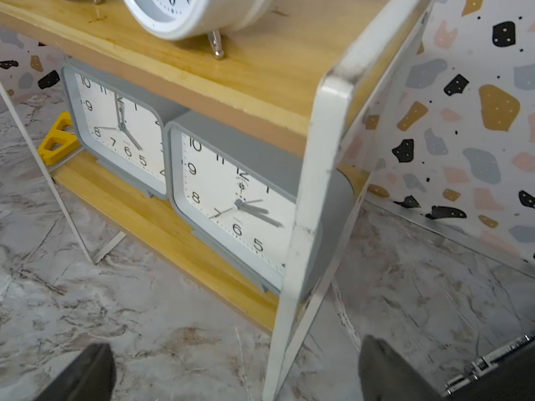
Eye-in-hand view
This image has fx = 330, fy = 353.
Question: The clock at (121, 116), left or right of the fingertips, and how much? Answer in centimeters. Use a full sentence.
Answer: Seen from the wrist camera, the clock at (121, 116) is offset from the fingertips by 11.2 cm to the left.

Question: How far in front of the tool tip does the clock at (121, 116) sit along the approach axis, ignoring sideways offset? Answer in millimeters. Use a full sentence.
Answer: Looking down the gripper's axis, the fingertips are behind the clock at (121, 116) by 237 mm.

